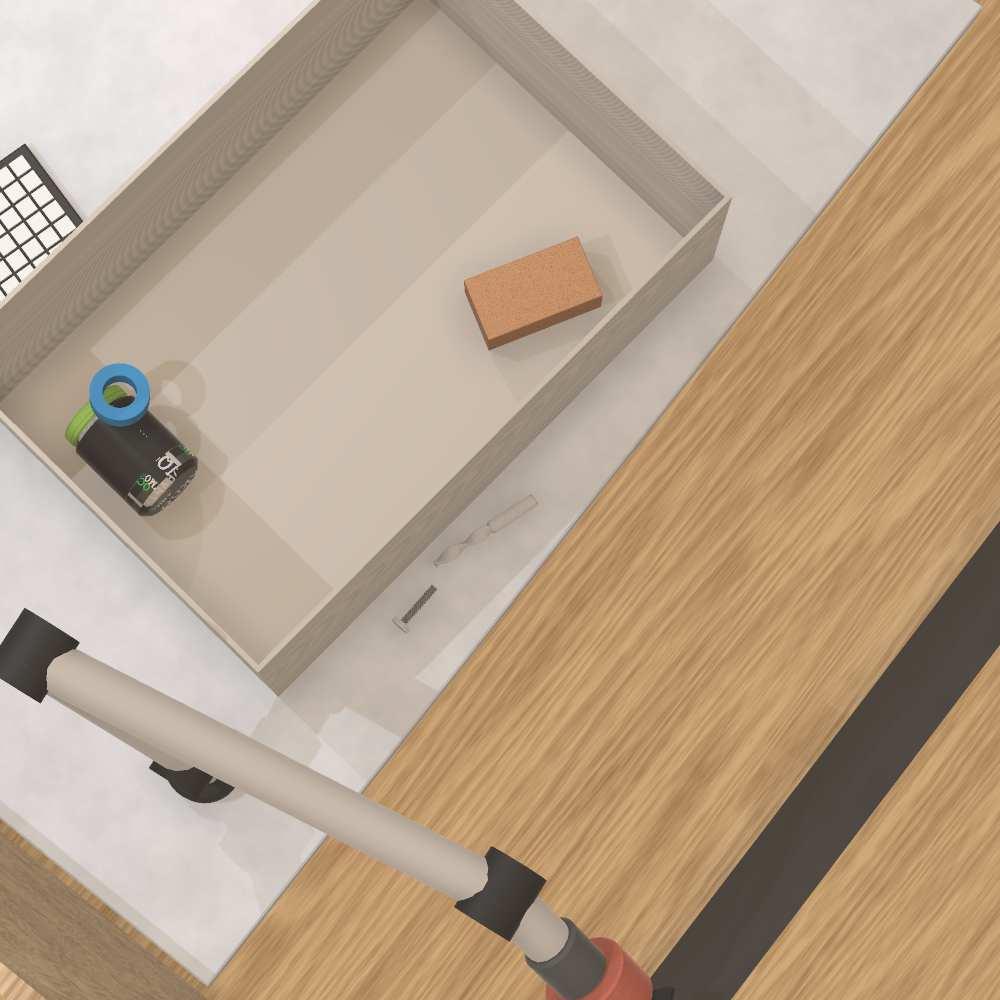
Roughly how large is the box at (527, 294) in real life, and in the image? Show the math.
True size ≈ 12.0 cm
Endpoints: (475, 315), (591, 270)
Size in the image = sqrt((591 - 475)^2 + (315 - 270)^2) = 124 px
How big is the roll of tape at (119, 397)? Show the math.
True size ≈ 6.1 cm
Endpoints: (119, 363), (119, 426)
Size in the image = 426 - 363 = 63 px
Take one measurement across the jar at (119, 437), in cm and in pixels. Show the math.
True size ≈ 12.2 cm
Endpoints: (85, 404), (177, 495)
Size in the image = sqrt((177 - 85)^2 + (495 - 404)^2) = 129 px
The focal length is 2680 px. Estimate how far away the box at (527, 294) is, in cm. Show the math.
Distance = focal length * true size / size in the image = 2680 * 12.0 / 124 = 259.4 cm
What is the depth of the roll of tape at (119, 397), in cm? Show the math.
Distance = focal length * true size / size in the image = 2680 * 6.1 / 63 = 259.5 cm
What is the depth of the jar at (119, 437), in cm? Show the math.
Distance = focal length * true size / size in the image = 2680 * 12.2 / 129 = 253.5 cm
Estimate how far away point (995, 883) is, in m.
3.274
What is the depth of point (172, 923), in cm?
251.6
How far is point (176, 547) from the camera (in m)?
2.573
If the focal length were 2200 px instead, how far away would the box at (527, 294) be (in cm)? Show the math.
Distance = focal length * true size / size in the image = 2200 * 12.0 / 124 = 212.9 cm
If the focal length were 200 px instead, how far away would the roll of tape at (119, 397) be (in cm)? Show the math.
Distance = focal length * true size / size in the image = 200 * 6.1 / 63 = 19.4 cm
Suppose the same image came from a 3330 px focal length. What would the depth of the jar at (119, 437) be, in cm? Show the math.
Distance = focal length * true size / size in the image = 3330 * 12.2 / 129 = 314.9 cm
